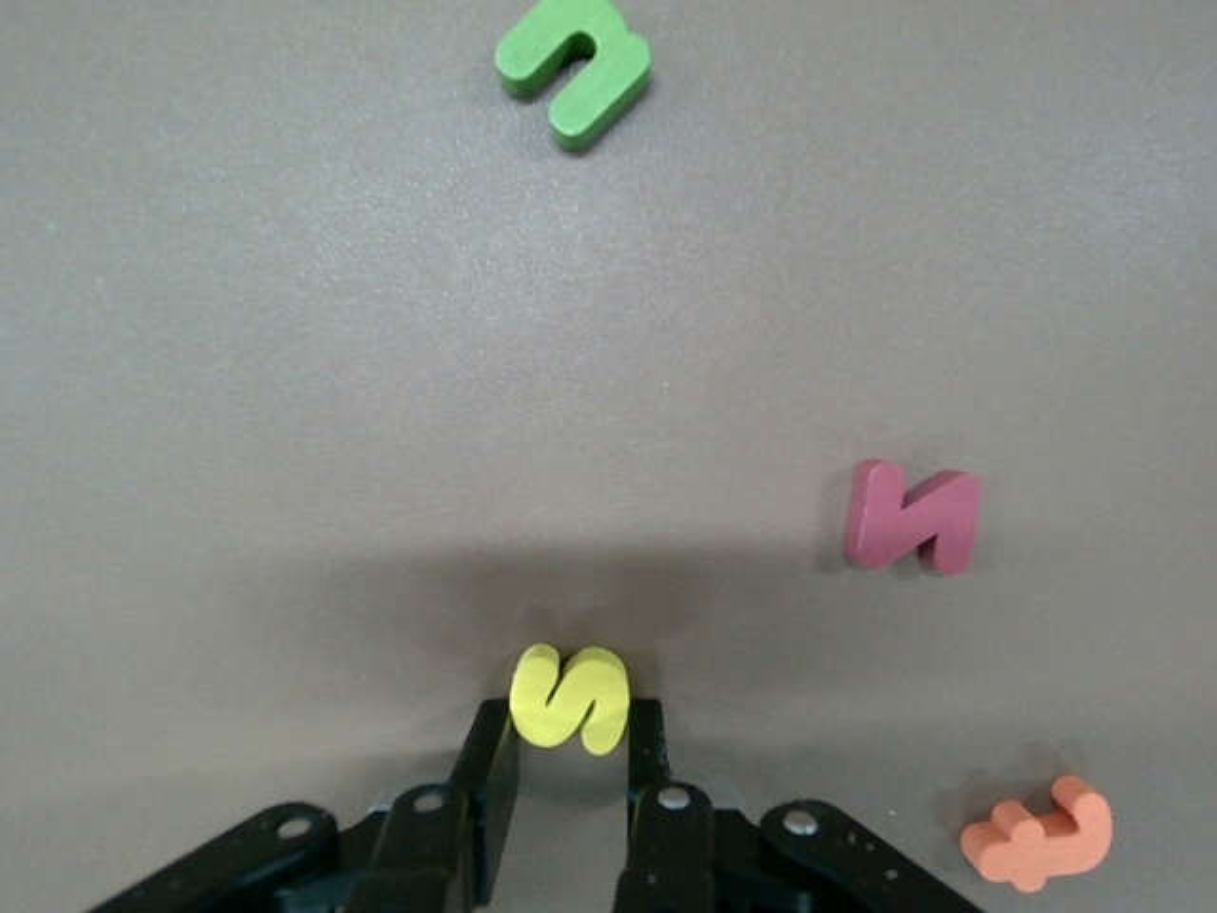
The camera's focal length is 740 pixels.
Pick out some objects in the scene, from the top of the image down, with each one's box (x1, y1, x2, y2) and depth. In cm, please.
- green letter n: [496, 0, 650, 150], 13.9 cm
- pink letter n: [846, 458, 981, 574], 15.2 cm

